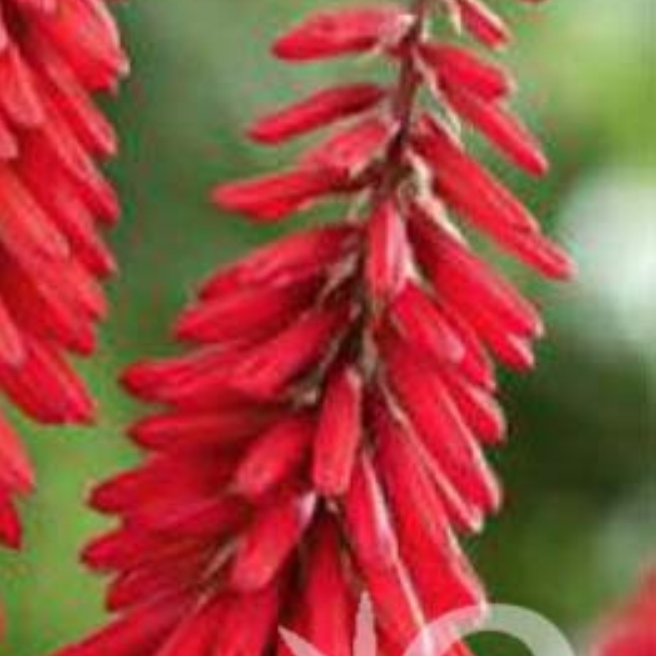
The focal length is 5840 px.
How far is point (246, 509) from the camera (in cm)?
66.9
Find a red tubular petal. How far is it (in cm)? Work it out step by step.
Position in the image: (344, 33)
Edges: (274, 48), (411, 18)
Apparent size = √((411 − 274)² + (48 − 18)²) = 140 px
Real size ≈ 1.6 cm
Depth = focal length × real size ÷ apparent size = 5840 × 1.6 ÷ 140 = 66.7 cm
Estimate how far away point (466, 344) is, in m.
0.66
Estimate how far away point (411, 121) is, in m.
0.67
